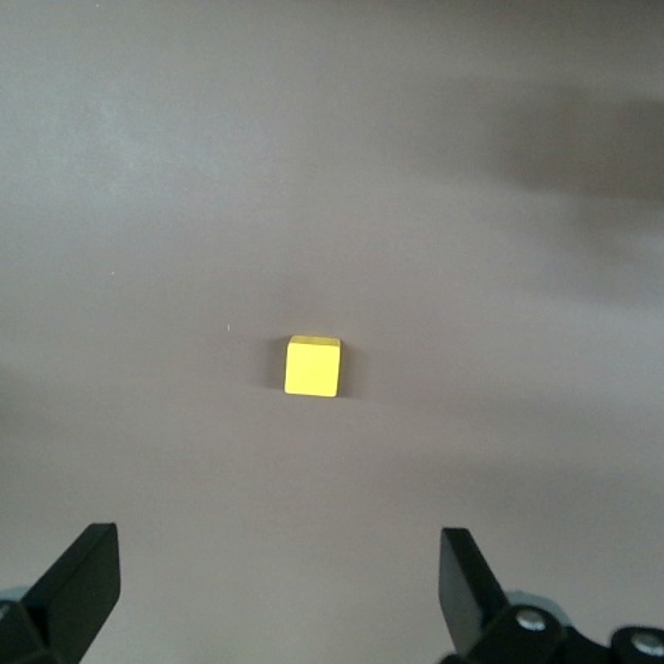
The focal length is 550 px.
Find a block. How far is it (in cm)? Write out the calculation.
Position in the image: (315, 368)
Endpoints: (284, 364), (341, 367)
Size in the image = √((341 − 284)² + (367 − 364)²) = 57 px
Physical size ≈ 5.3 cm
Distance = focal length × physical size / size in the image = 550 × 5.3 / 57 = 51.1 cm
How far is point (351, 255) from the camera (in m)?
0.551
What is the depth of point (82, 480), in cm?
60.6
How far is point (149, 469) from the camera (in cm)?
60.0
